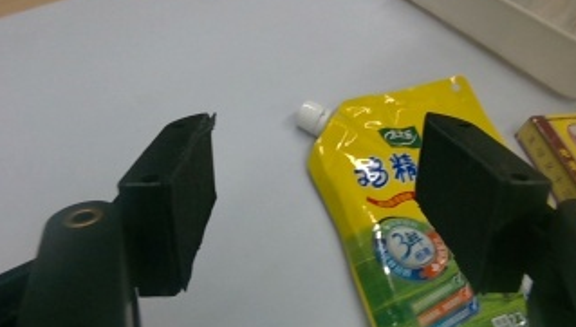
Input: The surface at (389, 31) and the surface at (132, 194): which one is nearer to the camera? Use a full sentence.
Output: Between the surface at (389, 31) and the surface at (132, 194), the one more in the foreground is the surface at (132, 194).
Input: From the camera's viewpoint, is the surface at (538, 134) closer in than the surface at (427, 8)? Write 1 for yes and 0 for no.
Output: 1
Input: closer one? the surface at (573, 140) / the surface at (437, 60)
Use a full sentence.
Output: Of the surface at (573, 140) and the surface at (437, 60), nearest the camera position is the surface at (573, 140).
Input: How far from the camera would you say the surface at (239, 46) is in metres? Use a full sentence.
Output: From the viewpoint of this photo, the surface at (239, 46) is 0.326 meters away.
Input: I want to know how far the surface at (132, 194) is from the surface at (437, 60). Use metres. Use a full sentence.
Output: Measured point to point, the surface at (132, 194) and the surface at (437, 60) are 0.332 meters apart.
